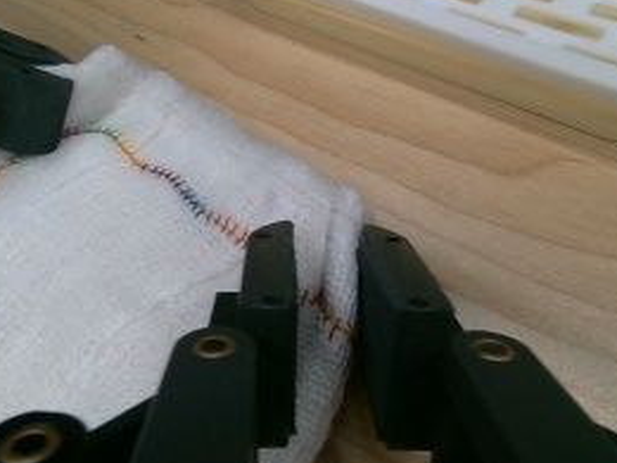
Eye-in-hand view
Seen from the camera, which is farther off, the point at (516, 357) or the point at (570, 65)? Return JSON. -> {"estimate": "point at (570, 65)"}
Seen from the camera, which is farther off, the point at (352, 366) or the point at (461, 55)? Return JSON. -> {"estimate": "point at (461, 55)"}
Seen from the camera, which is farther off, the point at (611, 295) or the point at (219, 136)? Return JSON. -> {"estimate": "point at (219, 136)"}
